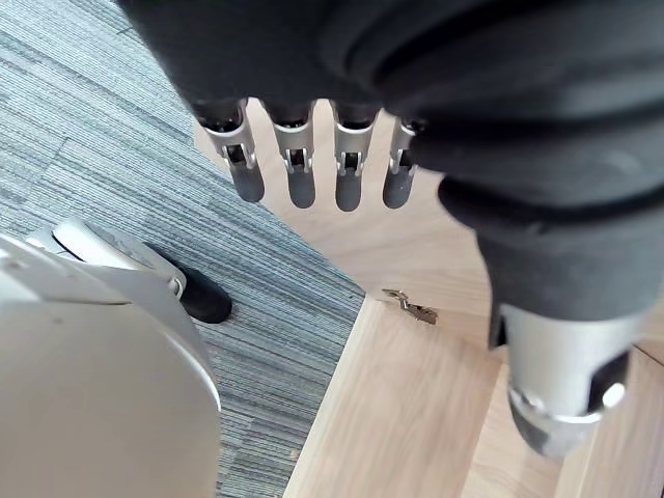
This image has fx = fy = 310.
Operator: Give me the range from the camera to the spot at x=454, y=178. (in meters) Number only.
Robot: 0.053
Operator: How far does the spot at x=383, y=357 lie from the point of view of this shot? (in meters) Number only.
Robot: 0.621
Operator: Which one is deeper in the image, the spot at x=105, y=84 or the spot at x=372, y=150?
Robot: spot at x=105, y=84
